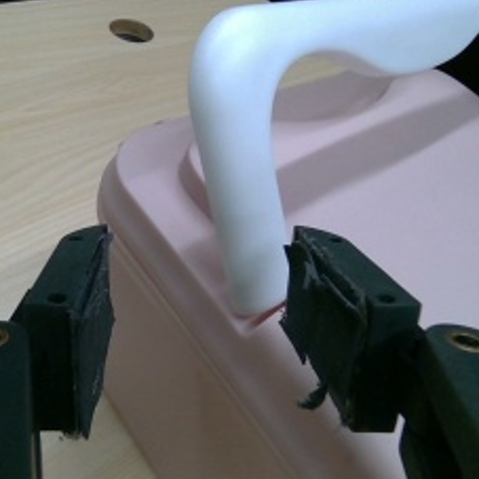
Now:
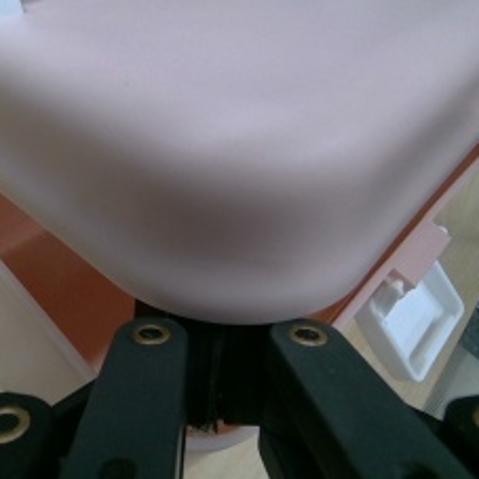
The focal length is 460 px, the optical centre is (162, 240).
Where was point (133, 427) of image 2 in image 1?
on the gripper
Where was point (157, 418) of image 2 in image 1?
on the gripper
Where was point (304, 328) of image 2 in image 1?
on the gripper
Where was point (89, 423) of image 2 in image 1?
on the gripper
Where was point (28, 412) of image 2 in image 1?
on the gripper
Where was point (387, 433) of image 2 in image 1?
on the gripper
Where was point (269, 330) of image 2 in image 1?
on the gripper
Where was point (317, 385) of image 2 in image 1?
on the gripper
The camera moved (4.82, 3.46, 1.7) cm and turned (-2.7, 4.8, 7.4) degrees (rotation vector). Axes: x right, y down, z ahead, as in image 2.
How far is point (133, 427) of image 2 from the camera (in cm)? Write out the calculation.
In image 1: it moves with the camera, so can't triangulate
Estimated depth ~ 5.5 cm
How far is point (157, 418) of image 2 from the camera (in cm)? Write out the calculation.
In image 1: it moves with the camera, so can't triangulate
Estimated depth ~ 5.6 cm
